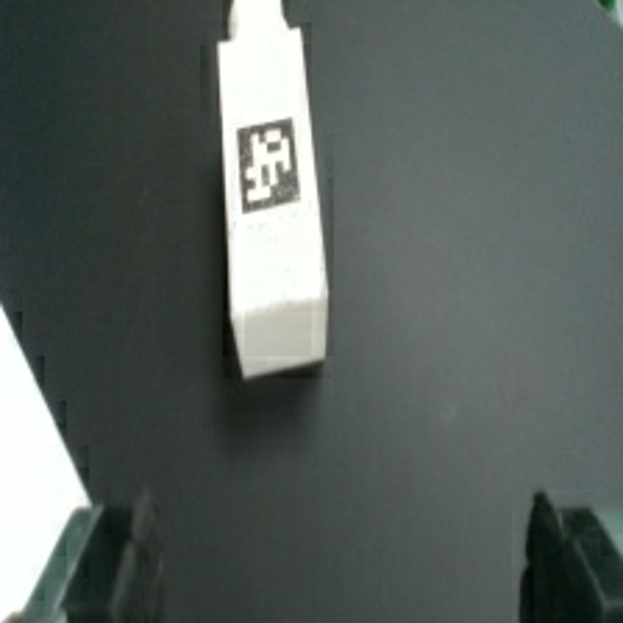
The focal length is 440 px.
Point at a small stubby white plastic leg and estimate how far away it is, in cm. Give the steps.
Pixel: (276, 248)
Edge pixels: (227, 189), (316, 185)
Size in the image = √((316 - 227)² + (189 - 185)²) = 89 px
Actual size ≈ 2.9 cm
Depth = focal length × actual size / size in the image = 440 × 2.9 / 89 = 14.3 cm
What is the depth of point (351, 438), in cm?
15.5
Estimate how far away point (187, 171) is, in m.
0.183
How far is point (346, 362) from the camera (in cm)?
16.2
